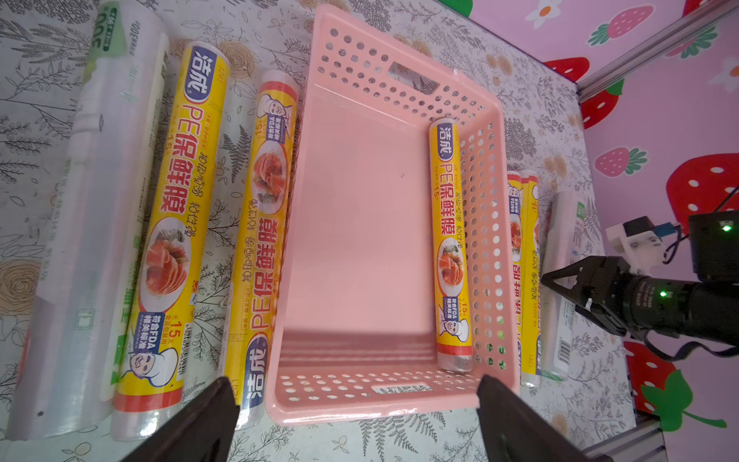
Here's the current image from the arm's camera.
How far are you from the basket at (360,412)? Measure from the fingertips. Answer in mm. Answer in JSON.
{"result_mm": 121}
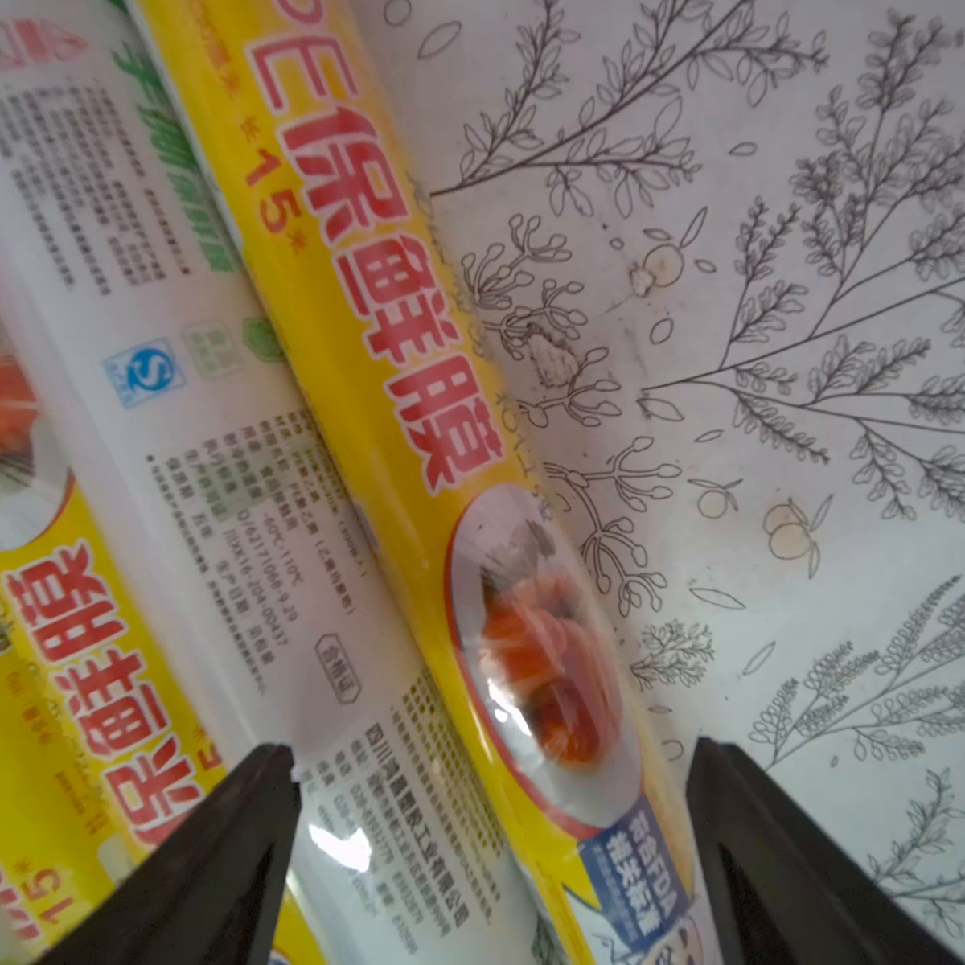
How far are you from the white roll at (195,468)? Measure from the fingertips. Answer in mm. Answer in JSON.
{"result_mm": 77}
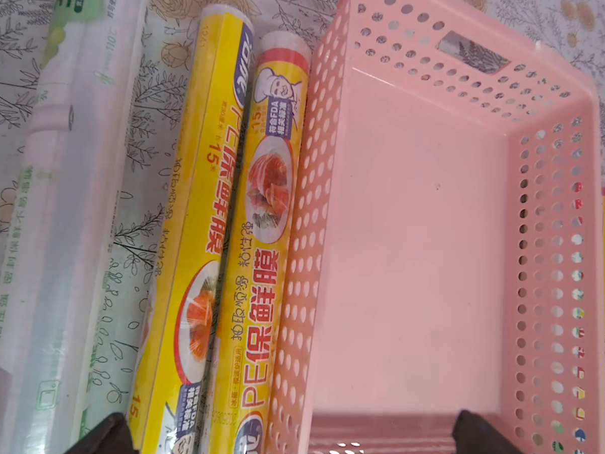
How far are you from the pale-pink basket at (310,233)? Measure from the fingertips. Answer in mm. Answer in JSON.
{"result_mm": 121}
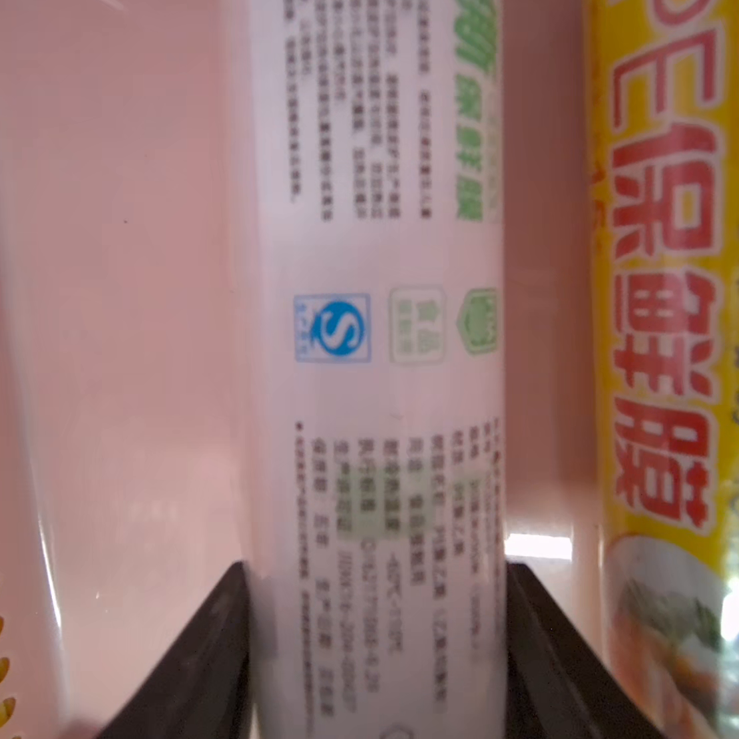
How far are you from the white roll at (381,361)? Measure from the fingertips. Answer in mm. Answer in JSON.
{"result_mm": 51}
